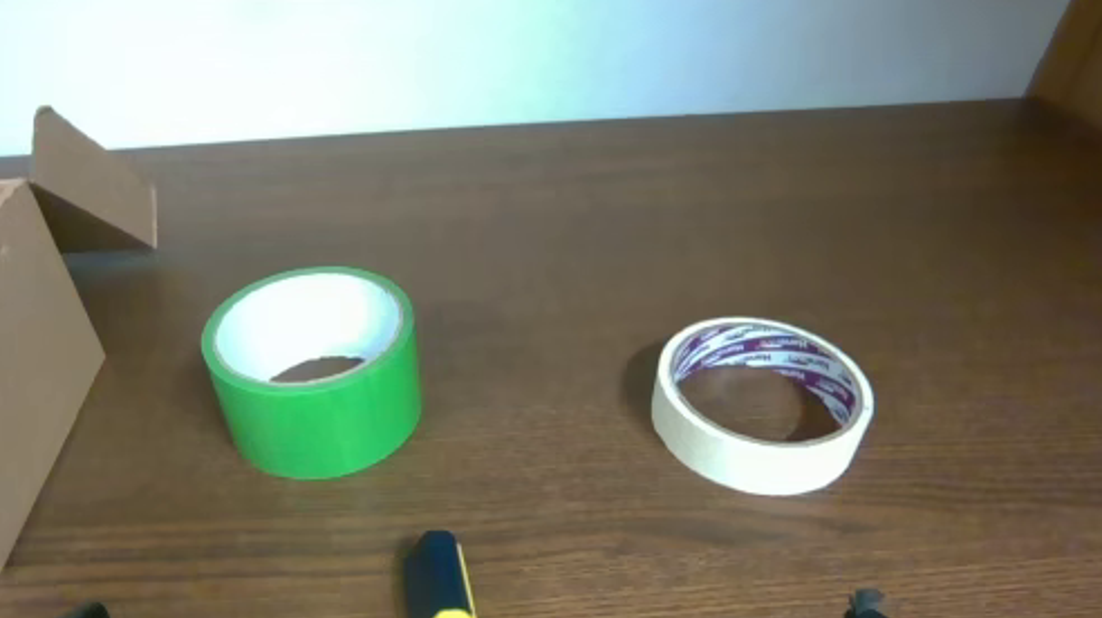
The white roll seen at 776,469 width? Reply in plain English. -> 0.085 meters, roughly.
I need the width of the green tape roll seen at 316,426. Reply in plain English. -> Something like 0.080 meters.
